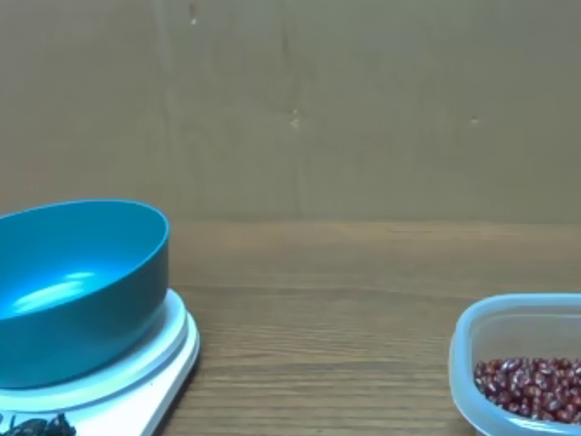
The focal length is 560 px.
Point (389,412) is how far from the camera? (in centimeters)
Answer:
34.9 centimeters
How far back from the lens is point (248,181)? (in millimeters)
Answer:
656 millimeters
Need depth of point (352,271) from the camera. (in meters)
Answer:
0.524 meters
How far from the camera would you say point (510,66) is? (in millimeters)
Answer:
532 millimeters
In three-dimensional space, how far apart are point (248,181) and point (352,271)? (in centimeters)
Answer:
19.2 centimeters
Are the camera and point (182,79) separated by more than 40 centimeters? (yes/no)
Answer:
Yes
